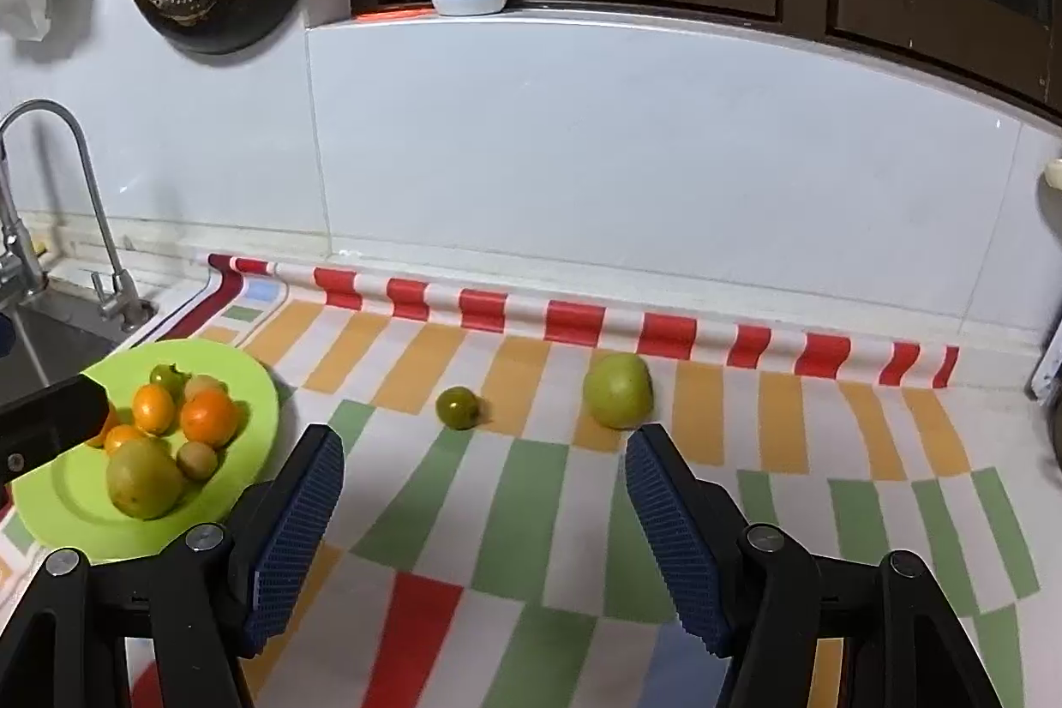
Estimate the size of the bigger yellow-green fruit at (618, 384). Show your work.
Real span: about 4.9 cm
Edges: (618, 352), (618, 429)
Span in the image = 429 - 352 = 77 px
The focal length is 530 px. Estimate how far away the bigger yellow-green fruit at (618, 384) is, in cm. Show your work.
Depth = focal length * real span / span in the image = 530 * 4.9 / 77 = 33.7 cm
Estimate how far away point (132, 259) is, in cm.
54.8
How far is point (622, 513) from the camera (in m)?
0.278
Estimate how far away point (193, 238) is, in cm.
51.9
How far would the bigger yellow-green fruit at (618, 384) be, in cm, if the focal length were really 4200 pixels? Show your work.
Depth = focal length * real span / span in the image = 4200 * 4.9 / 77 = 267.3 cm
